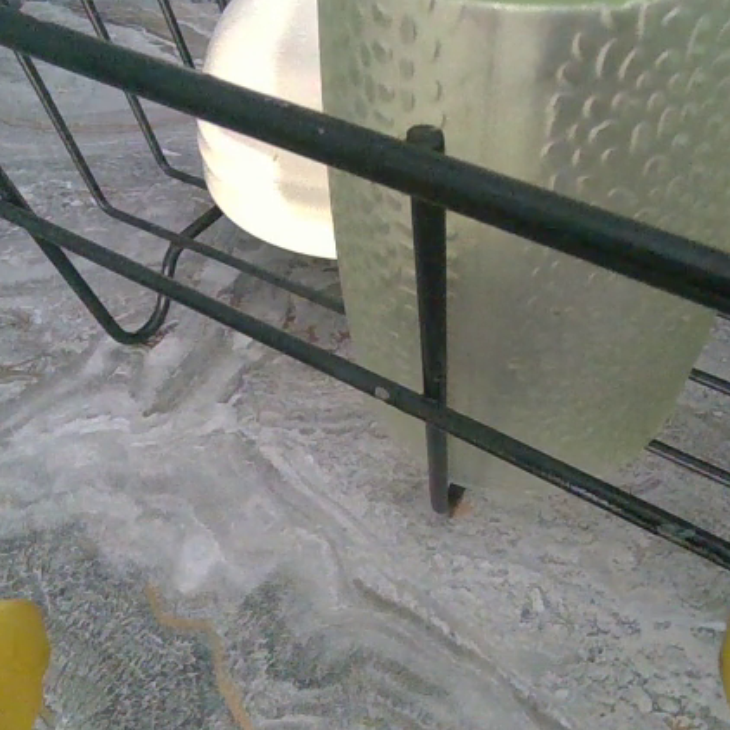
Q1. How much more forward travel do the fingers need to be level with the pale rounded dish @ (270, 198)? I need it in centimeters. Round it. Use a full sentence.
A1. Projected onto the approach axis, the distance from the fingertips to the pale rounded dish @ (270, 198) comes to 13cm.

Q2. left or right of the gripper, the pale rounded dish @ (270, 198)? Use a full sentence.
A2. The side of the gripper that the pale rounded dish @ (270, 198) is on is the left.

